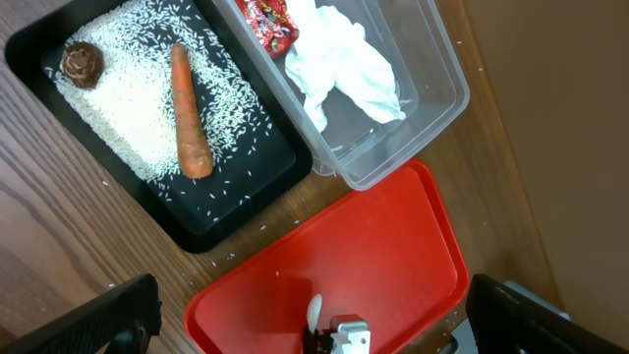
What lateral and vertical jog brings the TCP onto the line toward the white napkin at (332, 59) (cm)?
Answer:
2.0 right, 3.3 up
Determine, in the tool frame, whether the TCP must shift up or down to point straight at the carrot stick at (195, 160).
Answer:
down
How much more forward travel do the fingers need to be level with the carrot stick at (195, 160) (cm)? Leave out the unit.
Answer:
24.5
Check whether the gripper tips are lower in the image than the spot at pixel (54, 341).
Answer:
Nope.
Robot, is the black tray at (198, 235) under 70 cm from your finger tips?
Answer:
Yep.
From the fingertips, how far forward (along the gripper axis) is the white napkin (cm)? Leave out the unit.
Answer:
32.7
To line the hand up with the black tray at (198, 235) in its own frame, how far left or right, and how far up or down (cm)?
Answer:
14.6 left, 16.6 down
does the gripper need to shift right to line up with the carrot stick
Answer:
Nope.
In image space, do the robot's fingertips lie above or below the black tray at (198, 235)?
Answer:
Below.
